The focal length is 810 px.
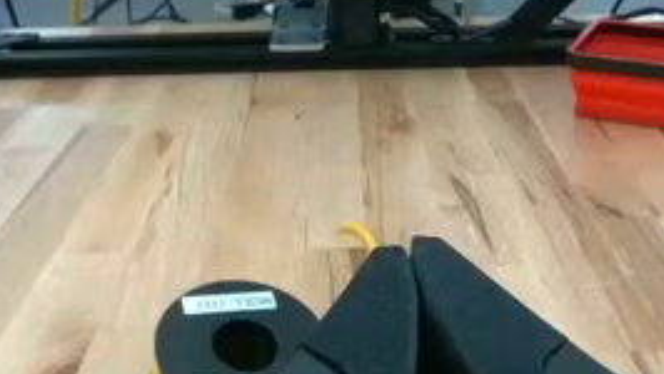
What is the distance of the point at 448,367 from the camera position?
3.12 inches

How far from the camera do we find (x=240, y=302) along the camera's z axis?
33.2 cm

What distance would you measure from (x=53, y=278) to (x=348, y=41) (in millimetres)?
405

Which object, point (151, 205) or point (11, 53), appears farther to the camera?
point (11, 53)

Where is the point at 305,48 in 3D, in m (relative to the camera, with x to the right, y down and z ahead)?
(-0.025, -0.131, 0.758)

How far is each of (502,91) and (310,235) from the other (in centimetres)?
28.7

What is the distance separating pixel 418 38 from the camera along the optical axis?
0.778 m

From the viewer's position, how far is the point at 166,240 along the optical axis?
0.478 meters

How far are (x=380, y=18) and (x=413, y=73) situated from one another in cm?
6.0

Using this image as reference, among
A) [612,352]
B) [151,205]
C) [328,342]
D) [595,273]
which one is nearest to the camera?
[328,342]

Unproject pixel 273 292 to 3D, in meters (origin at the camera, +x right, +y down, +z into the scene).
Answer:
(-0.025, 0.044, 0.341)

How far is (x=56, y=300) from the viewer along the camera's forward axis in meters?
0.425

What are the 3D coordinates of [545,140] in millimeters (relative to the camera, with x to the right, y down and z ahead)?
(157, -34, 593)

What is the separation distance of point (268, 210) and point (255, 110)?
0.574 ft

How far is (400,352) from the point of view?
7.3 centimetres

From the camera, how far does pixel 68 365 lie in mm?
378

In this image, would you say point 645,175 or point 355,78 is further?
point 355,78

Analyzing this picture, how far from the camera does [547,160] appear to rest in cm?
56.1

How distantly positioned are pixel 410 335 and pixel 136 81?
705mm

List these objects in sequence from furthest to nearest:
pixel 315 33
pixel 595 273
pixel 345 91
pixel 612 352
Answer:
pixel 315 33 > pixel 345 91 > pixel 595 273 > pixel 612 352

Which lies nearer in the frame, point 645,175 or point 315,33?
point 645,175

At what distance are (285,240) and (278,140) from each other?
148 millimetres

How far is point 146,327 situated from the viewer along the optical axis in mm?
402
